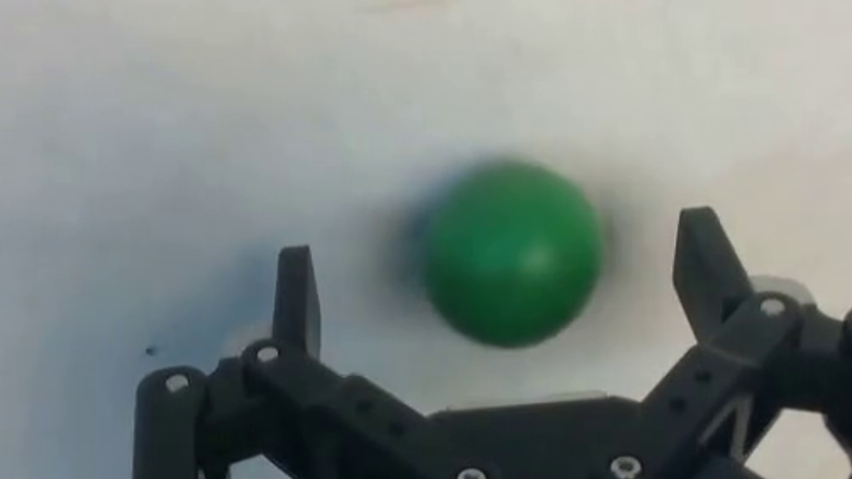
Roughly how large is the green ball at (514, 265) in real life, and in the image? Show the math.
True size ≈ 4.3 cm
Edges: (514, 163), (514, 346)
Size in pixels = 346 - 163 = 183 px
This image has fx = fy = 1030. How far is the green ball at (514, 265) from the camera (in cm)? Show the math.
Distance = focal length × true size / size in pixels = 1030 × 4.3 / 183 = 24.2 cm
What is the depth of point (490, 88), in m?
0.250
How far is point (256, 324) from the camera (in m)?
0.284
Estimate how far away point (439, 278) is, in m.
0.240
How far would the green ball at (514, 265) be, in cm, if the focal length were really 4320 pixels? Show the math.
Distance = focal length × true size / size in pixels = 4320 × 4.3 / 183 = 101.5 cm
